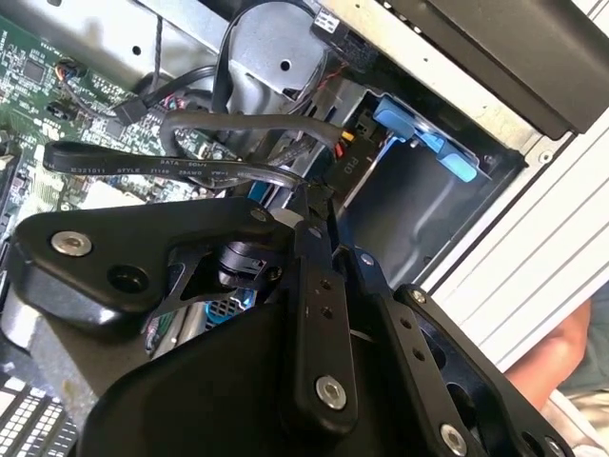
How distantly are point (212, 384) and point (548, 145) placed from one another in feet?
0.475

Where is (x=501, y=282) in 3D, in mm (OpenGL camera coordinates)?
(199, -55, -374)

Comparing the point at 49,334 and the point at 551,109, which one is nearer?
the point at 49,334

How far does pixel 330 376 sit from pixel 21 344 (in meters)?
0.058

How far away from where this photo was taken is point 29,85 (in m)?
0.255

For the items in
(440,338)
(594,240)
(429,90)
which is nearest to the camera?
(440,338)

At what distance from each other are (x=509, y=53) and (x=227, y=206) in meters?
0.105

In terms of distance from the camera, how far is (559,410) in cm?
56.4

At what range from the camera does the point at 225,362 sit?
0.227 feet

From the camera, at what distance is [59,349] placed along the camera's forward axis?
6.3 cm

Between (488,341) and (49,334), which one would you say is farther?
(488,341)

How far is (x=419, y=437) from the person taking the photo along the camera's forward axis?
6.3 cm

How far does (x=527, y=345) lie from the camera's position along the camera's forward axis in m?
0.419

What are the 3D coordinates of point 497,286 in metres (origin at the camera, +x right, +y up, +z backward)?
(0.195, -0.059, -0.376)

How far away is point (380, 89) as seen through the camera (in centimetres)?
15.0

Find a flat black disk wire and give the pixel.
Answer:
[143, 166]

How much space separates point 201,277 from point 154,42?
22.4cm

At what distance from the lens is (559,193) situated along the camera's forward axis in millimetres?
333
